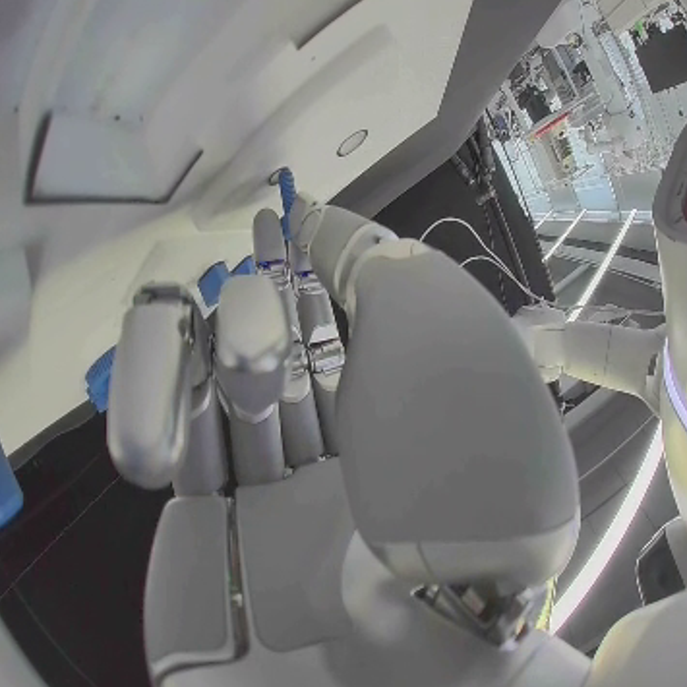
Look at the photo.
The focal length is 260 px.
What's the depth of the spot at (x=343, y=132) in this frame? Report lengths in mm. Answer in JSON.
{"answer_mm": 125}
What depth would a depth sensor at the camera report for the spot at (x=304, y=180)? Report lengths in mm. Answer in JSON.
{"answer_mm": 150}
Does the spot at (x=275, y=140) sit beyond the 40 millimeters mark from the camera? Answer in JSON.
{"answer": true}
Less than 30 millimeters from the camera: is that where the spot at (x=151, y=217) is? Answer in JSON.
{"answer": false}
What's the straight distance from the spot at (x=478, y=43) over to the spot at (x=386, y=57)? Report lengths in mm. Answer in JSON.
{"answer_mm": 91}
distance camera the spot at (x=200, y=198)
Report lengths in mm. Answer in JSON.
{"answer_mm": 96}
Tell me how far into the scene the spot at (x=478, y=43) sits, measured from the camera. Report lengths in mm. Answer in JSON.
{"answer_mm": 107}
Estimate how far from the lens the spot at (x=386, y=57) is. Report lengths in mm. Answer in JSON.
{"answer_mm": 84}
